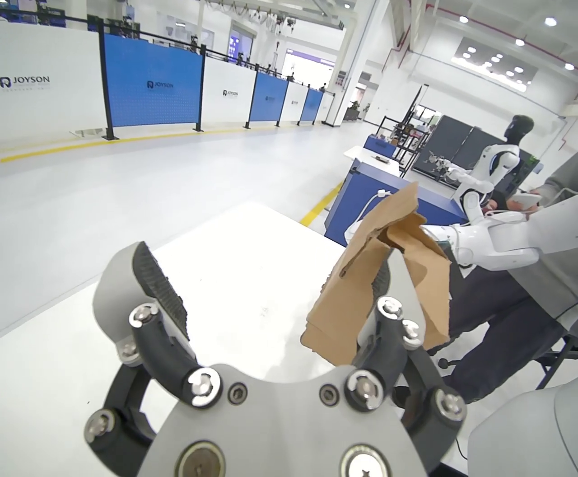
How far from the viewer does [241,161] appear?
9.558 feet

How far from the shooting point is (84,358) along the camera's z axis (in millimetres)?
320

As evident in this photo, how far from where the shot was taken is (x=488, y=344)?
0.79 metres

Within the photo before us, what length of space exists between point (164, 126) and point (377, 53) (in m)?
6.56

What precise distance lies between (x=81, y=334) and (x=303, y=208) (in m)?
2.21

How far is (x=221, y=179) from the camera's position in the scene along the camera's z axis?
2.38 meters

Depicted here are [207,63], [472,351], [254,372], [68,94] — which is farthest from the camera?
[207,63]

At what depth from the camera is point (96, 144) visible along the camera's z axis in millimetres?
2213

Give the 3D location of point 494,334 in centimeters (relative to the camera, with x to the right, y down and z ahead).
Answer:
(82.8, 35.3, 77.8)

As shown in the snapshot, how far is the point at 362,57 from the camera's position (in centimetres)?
523.1

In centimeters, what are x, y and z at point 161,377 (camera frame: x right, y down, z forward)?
(-3.7, 4.2, 6.5)

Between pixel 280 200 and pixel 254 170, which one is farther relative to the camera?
pixel 254 170

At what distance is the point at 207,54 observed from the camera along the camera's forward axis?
289.0 centimetres

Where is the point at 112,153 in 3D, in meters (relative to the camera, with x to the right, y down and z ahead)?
(-1.744, -0.933, 2.150)

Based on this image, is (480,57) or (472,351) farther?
(480,57)

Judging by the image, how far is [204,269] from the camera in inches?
20.82

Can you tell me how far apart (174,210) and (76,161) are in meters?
1.13

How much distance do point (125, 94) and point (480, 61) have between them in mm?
7677

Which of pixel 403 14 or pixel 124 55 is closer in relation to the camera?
pixel 124 55

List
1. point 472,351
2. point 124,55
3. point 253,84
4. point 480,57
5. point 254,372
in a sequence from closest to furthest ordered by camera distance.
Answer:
point 254,372 → point 472,351 → point 124,55 → point 253,84 → point 480,57

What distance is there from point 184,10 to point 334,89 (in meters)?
4.09

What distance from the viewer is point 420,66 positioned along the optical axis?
5444 mm

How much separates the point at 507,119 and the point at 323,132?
473.8cm
